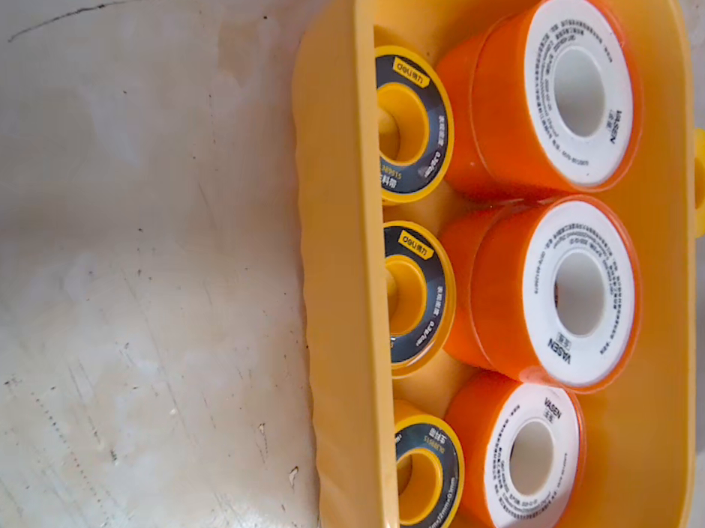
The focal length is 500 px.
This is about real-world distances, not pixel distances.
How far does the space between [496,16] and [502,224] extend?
0.080 meters

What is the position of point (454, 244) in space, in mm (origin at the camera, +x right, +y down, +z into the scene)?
(42, -7, 217)

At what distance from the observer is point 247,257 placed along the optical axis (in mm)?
178

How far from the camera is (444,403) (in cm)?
22.4

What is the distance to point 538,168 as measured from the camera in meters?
0.191

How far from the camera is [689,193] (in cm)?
22.1

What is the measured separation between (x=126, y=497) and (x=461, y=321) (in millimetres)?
139

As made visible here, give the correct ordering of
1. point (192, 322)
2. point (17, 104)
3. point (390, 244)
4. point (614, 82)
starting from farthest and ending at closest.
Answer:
point (614, 82) → point (390, 244) → point (192, 322) → point (17, 104)

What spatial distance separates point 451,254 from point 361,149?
0.319 ft

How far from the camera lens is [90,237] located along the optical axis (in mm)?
149

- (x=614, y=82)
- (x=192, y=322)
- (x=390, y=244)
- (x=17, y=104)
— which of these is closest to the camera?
(x=17, y=104)

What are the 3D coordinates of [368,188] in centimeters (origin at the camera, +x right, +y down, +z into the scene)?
(0.4, -1.8, 13.0)

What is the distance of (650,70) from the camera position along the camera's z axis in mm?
222

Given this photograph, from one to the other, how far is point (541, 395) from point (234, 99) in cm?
17.3

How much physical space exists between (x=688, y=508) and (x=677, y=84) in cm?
16.3

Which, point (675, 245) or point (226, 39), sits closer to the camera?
point (226, 39)

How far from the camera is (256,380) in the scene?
179mm

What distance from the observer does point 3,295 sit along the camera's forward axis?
13.6cm

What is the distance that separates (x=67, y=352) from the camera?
0.475 ft

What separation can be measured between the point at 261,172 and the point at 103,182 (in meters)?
0.053

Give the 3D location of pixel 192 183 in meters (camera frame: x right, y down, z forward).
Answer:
(-0.054, -0.025, 0.167)

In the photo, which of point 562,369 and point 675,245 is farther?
point 675,245
